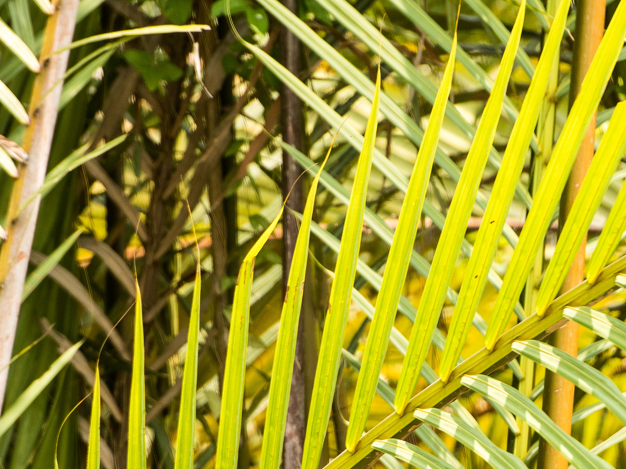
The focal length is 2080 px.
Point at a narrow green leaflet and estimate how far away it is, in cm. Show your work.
Location: (399, 260)
Endpoints: (349, 445), (454, 41)
Apparent span = sqrt((454 - 349)^2 + (445 - 41)^2) = 417 px
Real span ≈ 40.0 cm
Depth = focal length * real span / apparent span = 2080 * 40.0 / 417 = 199.5 cm
